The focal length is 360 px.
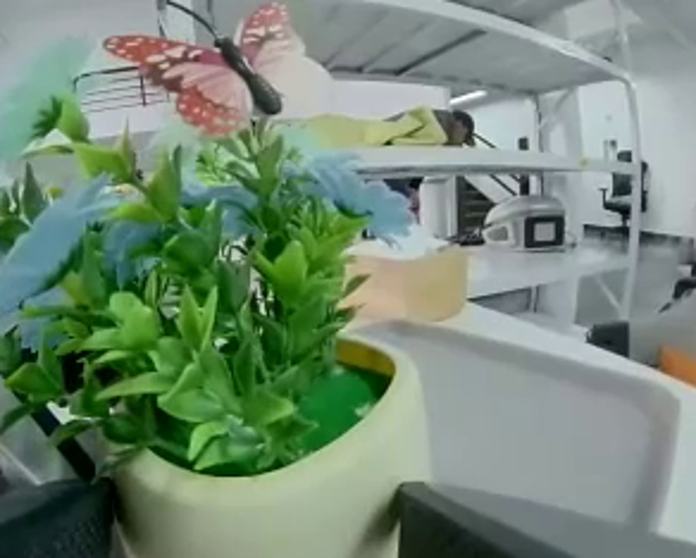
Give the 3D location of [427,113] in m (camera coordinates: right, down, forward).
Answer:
(0.232, -0.450, 0.988)

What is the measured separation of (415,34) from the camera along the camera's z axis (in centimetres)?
111.2

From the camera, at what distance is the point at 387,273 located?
430mm

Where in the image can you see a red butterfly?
(213, 72)

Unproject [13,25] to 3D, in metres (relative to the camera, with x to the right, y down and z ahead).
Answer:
(-5.358, -4.760, 3.837)

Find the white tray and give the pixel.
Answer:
[592,404]

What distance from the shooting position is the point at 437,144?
3.269 ft

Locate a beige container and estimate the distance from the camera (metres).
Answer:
(411, 284), 0.420 metres

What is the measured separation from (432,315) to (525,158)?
37.68 inches

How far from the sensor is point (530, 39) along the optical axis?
1.127 m

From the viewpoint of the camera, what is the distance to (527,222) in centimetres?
165.3

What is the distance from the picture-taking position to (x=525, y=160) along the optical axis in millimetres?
1159

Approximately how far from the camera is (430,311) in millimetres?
452

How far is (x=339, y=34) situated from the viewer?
105.6 centimetres
